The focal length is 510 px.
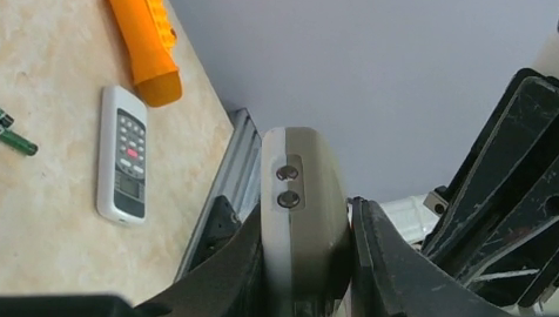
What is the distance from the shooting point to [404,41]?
740mm

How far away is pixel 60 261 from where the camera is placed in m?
0.404

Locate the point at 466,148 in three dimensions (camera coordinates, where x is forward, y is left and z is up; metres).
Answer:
(0.831, -0.316, 0.017)

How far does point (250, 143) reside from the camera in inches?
32.70

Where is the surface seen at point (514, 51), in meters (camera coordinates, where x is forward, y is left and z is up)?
(0.725, -0.351, 0.160)

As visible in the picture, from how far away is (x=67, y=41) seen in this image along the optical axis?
18.72 inches

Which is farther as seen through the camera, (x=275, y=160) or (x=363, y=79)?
(x=363, y=79)

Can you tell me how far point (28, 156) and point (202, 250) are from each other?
241 mm

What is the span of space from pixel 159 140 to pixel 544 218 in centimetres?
45.3

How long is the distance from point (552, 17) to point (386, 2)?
237 mm

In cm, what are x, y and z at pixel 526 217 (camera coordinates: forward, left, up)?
(20.4, -10.3, -2.5)

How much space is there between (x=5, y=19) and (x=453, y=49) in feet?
1.897

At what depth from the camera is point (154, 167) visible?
21.92 inches

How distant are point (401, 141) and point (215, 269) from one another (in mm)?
776

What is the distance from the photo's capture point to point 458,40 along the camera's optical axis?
28.63 inches

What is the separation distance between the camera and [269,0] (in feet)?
2.403

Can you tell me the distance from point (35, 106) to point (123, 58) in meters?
0.152

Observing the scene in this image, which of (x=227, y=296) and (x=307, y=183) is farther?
(x=307, y=183)

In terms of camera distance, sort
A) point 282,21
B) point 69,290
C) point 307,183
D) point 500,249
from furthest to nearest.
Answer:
point 282,21 → point 69,290 → point 500,249 → point 307,183

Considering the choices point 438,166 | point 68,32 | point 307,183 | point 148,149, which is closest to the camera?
point 307,183

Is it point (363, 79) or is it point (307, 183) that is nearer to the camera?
point (307, 183)

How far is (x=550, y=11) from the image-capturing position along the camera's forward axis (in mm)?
684

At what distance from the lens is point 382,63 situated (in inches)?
30.13
